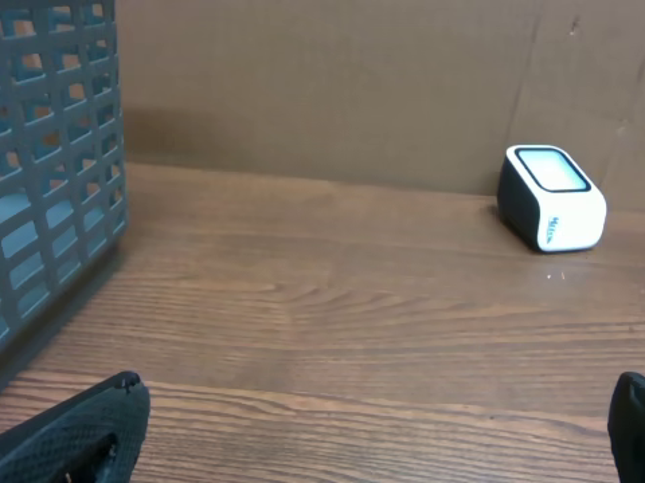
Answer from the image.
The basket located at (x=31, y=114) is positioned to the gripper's left.
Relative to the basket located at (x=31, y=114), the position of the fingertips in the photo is lower.
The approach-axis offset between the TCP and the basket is 204 millimetres.
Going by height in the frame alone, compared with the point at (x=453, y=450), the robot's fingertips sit higher.
